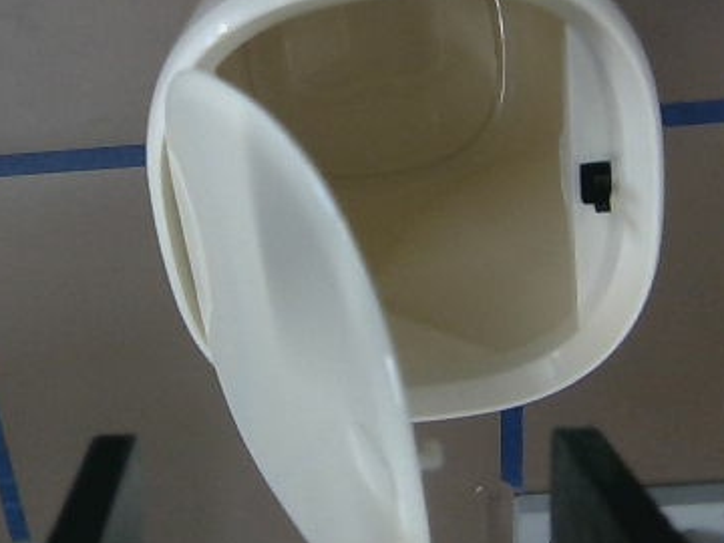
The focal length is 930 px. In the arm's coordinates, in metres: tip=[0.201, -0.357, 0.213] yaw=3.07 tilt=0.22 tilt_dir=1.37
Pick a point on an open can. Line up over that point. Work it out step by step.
Open can: pixel (469, 194)
Where the gripper would land: (336, 365)
Gap right in the image ~ 0.055 m
Gap up in the image ~ -0.025 m (as if seen from straight overhead; perspective puts the point's pixel above the landing spot)
Image right, in the arm's axes = (cos(yaw), sin(yaw)) = (cos(3.07), sin(3.07)) = (-0.997, 0.072)
Image up, in the arm's axes = (-sin(yaw), cos(yaw)) = (-0.072, -0.997)
Move = gap right * image right + gap up * image up = 0.055 * (-0.997, 0.072) + (-0.025) * (-0.072, -0.997) = (-0.053, 0.029) m
Target = tip + move = (0.201, -0.357) + (-0.053, 0.029) = (0.148, -0.328) m
Distance to move = sqrt((-0.053)**2 + 0.029**2) = 0.060 m
Lined up to begin with (within 0.02 m)? 0.060 >= 0.02, so no
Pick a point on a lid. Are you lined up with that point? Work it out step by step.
Lid: pixel (302, 356)
Where the gripper would land: (336, 365)
Gap right in the image ~ -0.007 m
Gap up in the image ~ -0.004 m
Image right, in the arm's axes = (cos(yaw), sin(yaw)) = (cos(3.07), sin(3.07)) = (-0.997, 0.072)
Image up, in the arm's axes = (-sin(yaw), cos(yaw)) = (-0.072, -0.997)
Move = gap right * image right + gap up * image up = -0.007 * (-0.997, 0.072) + (-0.004) * (-0.072, -0.997) = (0.007, 0.003) m
Target = tip + move = (0.201, -0.357) + (0.007, 0.003) = (0.208, -0.354) m
Distance to move = sqrt(0.007**2 + 0.003**2) = 0.008 m
Lined up (within 0.02 m)? 0.008 < 0.02, so yes
